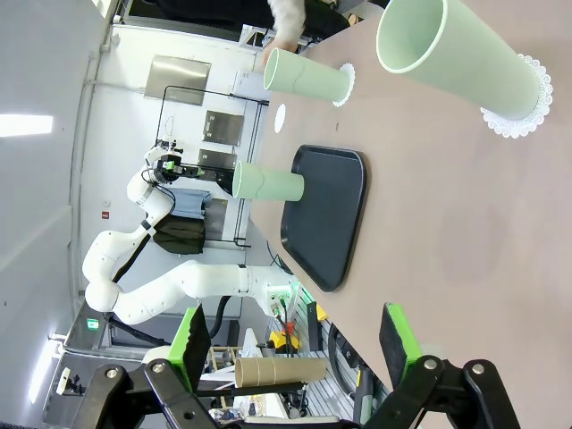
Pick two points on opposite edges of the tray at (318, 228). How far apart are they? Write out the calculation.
Physical span: about 26.3 cm
Opposite edges: (309, 276), (334, 148)
Span in the image = sqrt((334 - 309)^2 + (276 - 148)^2) = 130 px
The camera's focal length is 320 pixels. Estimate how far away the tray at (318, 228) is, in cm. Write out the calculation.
Depth = focal length * physical span / span in the image = 320 * 26.3 / 130 = 64.7 cm
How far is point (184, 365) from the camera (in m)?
0.10
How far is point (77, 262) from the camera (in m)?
3.81
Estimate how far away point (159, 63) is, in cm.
363.5
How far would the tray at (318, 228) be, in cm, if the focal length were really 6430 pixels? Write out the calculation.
Depth = focal length * physical span / span in the image = 6430 * 26.3 / 130 = 1300.8 cm
